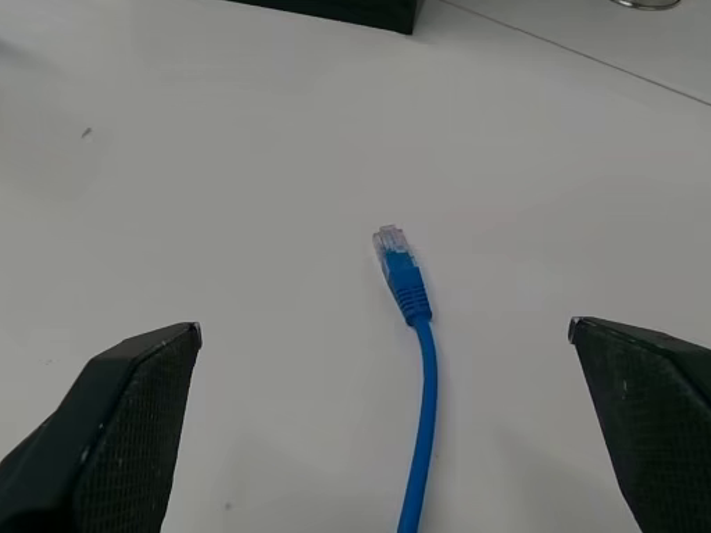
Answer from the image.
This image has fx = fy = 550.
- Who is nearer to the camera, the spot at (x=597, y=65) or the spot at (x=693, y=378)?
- The spot at (x=693, y=378).
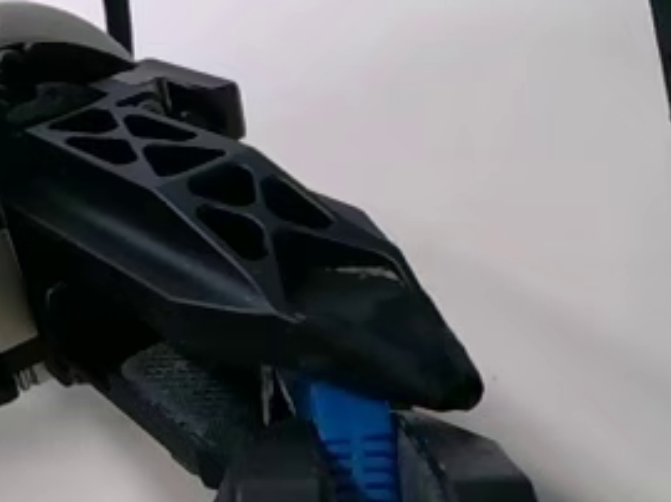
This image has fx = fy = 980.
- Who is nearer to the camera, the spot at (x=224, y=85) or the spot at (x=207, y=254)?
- The spot at (x=207, y=254).
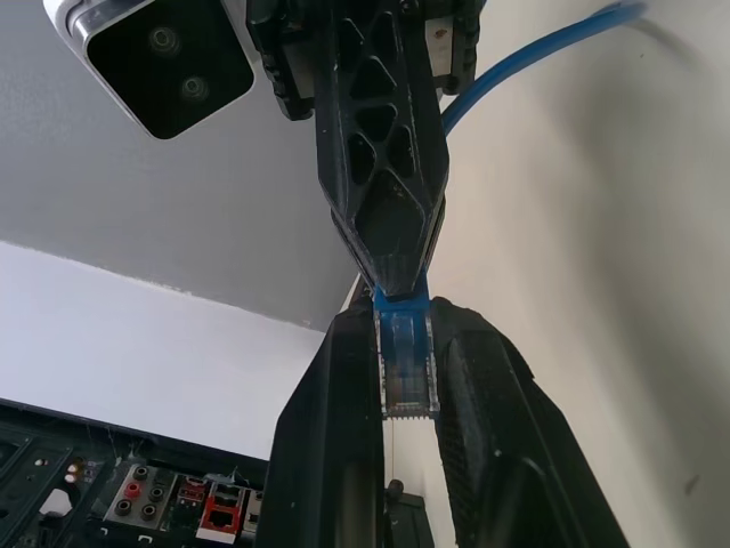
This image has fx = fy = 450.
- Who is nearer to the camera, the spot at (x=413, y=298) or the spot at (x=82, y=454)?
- The spot at (x=413, y=298).
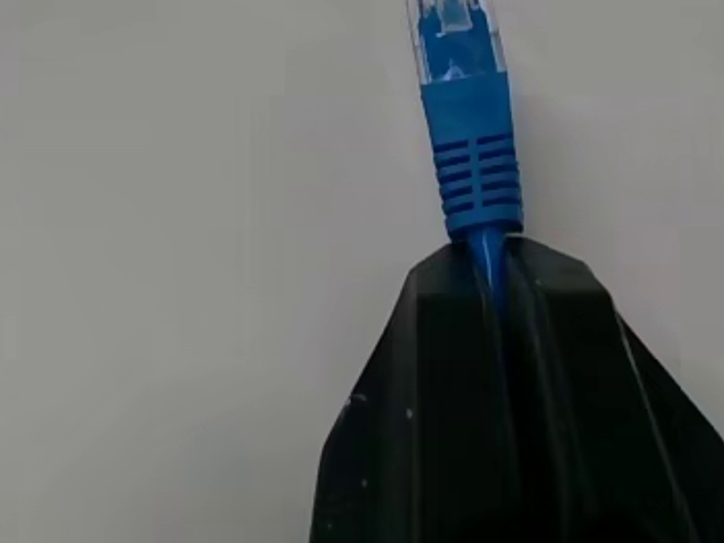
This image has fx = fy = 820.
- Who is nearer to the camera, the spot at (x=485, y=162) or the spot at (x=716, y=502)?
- The spot at (x=716, y=502).
